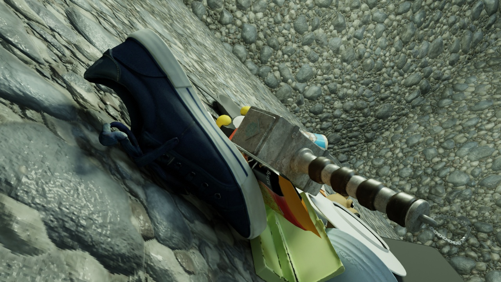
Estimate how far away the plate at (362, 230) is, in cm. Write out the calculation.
Edges: (308, 196), (405, 270)
Physical size across the view ~ 21.5 cm
Size in the image = sqrt((405 - 308)**2 + (270 - 196)**2) = 122 px
Focal length ~ 360 px
Distance from the camera = focal length * physical size / size in the image = 360 * 21.5 / 122 = 63.4 cm
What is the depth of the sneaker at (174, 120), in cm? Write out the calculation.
Edges: (120, 43), (253, 238)
Physical size across the view ~ 28.2 cm
Size in the image = sqrt((253 - 120)**2 + (238 - 43)**2) = 236 px
Distance from the camera = focal length * physical size / size in the image = 360 * 28.2 / 236 = 43.0 cm
